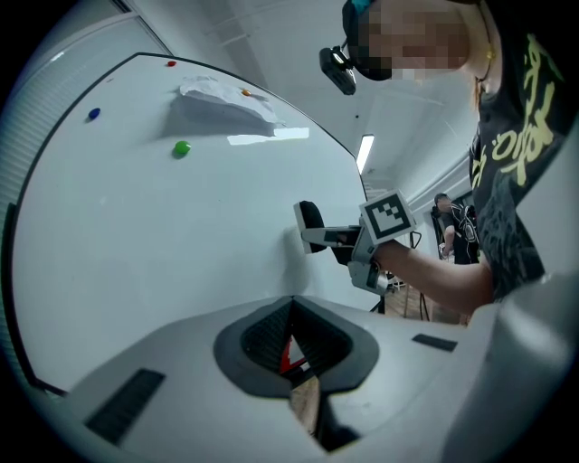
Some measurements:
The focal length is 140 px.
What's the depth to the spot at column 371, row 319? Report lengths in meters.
0.063 m
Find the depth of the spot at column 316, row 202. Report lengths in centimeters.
38.4 cm
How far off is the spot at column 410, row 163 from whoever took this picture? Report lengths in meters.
2.579 m
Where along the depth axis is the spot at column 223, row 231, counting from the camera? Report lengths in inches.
8.7 in
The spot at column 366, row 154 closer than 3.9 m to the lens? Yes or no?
yes
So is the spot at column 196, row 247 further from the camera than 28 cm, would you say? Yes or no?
no
